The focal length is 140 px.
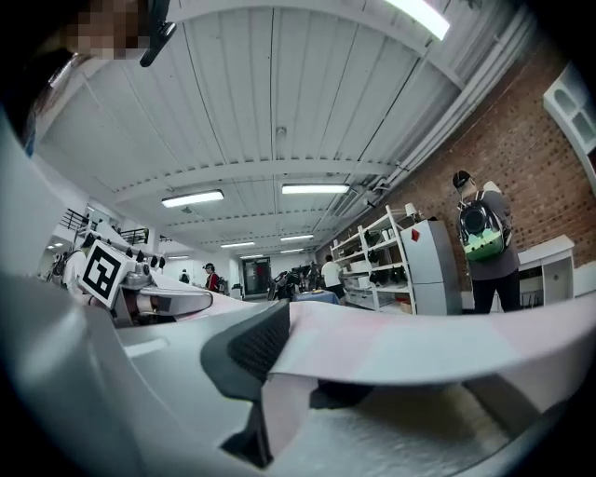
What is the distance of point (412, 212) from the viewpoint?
1.766 meters

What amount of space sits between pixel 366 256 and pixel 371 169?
1.756 metres

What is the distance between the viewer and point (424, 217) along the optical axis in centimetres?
164.1

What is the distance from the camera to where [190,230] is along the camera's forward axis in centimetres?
374.2

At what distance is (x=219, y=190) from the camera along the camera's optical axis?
197.6cm

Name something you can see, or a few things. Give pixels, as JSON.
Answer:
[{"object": "cloth", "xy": [420, 345]}]

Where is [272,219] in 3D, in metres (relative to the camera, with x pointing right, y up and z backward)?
(-0.729, 0.376, -3.967)

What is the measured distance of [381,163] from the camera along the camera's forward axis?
2328 millimetres

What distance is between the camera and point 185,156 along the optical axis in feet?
5.067

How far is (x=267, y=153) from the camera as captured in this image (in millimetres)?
1875

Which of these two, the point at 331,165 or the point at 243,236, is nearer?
the point at 331,165

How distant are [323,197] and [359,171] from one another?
120.4 cm

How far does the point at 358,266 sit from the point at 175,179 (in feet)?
13.246

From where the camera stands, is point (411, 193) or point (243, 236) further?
point (243, 236)

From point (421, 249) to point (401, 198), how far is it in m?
1.305

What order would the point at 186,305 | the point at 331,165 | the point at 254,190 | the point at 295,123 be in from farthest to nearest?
the point at 254,190 → the point at 331,165 → the point at 295,123 → the point at 186,305

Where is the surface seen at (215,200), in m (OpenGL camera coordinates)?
(-1.756, 0.678, -2.716)

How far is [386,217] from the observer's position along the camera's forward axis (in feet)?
7.168
